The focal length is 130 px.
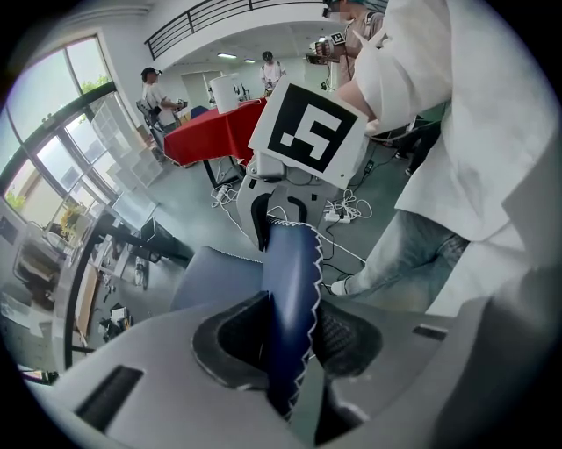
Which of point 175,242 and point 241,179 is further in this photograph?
point 241,179

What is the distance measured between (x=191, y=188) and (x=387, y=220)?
228.2cm

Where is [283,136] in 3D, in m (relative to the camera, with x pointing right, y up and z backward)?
(-0.001, 0.077, -0.102)

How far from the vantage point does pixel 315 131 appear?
0.099m

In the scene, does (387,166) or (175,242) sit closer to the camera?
(175,242)

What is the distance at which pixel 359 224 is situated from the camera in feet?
3.292

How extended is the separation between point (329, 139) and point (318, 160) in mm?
21

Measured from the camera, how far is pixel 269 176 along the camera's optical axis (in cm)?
12.4

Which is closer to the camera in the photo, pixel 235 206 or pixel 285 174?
pixel 285 174

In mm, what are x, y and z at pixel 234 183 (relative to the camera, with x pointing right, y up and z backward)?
(-580, 474, -1438)

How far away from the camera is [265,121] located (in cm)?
9.7

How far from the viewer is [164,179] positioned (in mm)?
1895

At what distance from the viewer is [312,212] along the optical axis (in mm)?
158

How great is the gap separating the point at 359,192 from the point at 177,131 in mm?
1682

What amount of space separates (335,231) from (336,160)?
37.78 inches

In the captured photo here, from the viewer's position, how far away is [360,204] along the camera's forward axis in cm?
110.9

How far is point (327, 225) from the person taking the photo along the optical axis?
40.63 inches

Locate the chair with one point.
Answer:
(291, 262)
